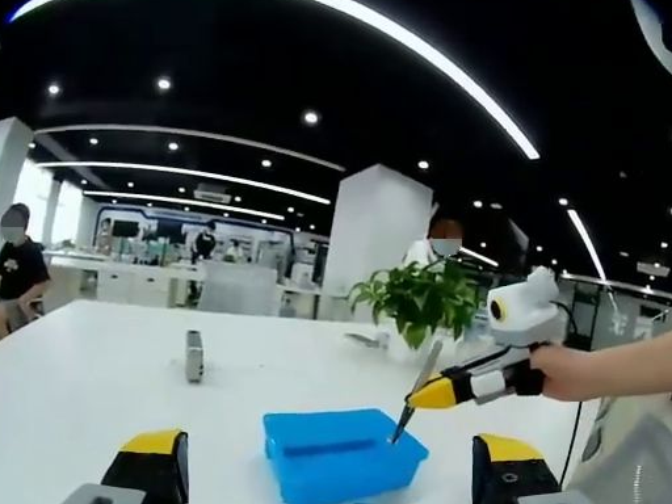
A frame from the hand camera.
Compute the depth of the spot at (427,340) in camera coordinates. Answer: 73.3 centimetres
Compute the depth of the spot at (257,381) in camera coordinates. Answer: 48.3 centimetres
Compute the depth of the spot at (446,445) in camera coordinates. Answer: 32.9 centimetres
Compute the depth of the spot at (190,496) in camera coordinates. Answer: 15.9 centimetres
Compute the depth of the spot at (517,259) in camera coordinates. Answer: 179.9 centimetres
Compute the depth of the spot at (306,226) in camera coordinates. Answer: 529.8 centimetres
